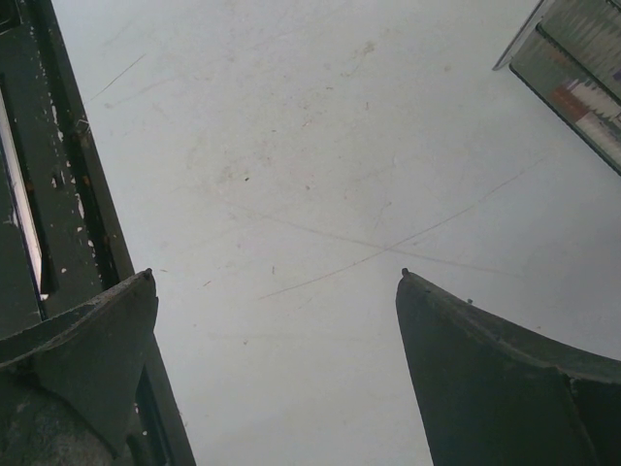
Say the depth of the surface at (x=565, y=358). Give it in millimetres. 79 millimetres
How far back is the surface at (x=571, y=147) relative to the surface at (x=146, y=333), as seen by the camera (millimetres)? 224 millimetres
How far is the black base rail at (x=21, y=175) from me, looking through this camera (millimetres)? 373 millimetres
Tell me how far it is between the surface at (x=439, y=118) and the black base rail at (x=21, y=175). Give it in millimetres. 384 millimetres
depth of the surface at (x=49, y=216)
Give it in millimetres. 365 millimetres
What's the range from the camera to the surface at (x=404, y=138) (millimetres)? 365 millimetres
